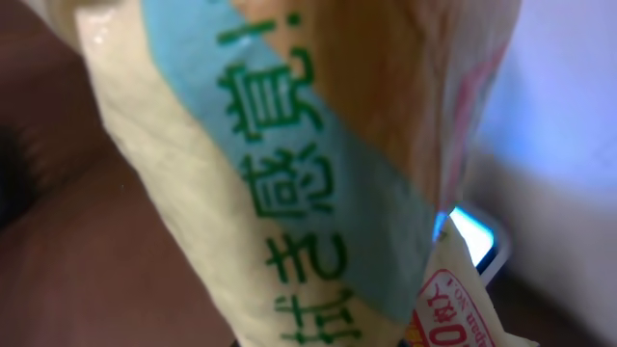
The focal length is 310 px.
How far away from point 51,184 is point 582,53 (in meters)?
0.510

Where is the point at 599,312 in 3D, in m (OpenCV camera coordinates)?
(0.225, 0.108, 0.239)

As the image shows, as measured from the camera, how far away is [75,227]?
342mm

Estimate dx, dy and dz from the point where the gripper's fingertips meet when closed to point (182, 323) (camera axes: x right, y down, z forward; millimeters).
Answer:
(-112, 103, 189)

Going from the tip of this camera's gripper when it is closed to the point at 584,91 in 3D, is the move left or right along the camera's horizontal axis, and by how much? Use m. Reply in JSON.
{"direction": "right", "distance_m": 0.157}

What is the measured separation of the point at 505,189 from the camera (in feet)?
0.791

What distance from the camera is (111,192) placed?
0.370 metres

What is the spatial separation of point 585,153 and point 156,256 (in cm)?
36.5

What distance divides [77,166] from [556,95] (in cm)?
48.9

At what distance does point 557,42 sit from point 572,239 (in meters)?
0.141

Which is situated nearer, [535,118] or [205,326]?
[535,118]

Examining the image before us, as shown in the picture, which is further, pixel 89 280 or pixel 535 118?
pixel 89 280

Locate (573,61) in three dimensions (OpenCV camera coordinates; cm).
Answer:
(14.7, -6.1, 17.0)

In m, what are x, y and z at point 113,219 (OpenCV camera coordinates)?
(-0.216, 0.053, 0.349)

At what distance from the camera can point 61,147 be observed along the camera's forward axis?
41.2cm

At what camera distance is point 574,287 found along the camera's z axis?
24.3cm

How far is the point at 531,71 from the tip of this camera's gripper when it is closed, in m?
0.191

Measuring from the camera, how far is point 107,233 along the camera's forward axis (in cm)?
33.8

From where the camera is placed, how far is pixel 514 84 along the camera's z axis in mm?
198

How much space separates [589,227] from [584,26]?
0.433 feet

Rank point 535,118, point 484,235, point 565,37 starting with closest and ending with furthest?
point 565,37 → point 535,118 → point 484,235

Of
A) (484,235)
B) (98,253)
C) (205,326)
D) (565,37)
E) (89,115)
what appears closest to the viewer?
(565,37)

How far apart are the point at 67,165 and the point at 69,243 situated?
0.119 meters

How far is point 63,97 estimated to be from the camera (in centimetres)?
47.5

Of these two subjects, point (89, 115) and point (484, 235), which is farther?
point (89, 115)

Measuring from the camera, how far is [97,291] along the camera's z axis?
0.988 feet

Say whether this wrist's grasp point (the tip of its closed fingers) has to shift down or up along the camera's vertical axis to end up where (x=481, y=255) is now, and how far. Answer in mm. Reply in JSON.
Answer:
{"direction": "down", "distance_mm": 27}
